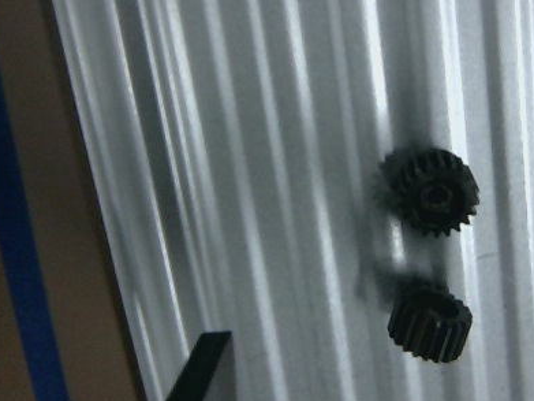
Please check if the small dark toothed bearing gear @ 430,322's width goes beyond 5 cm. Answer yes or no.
no

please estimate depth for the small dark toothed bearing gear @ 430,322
about 17 cm

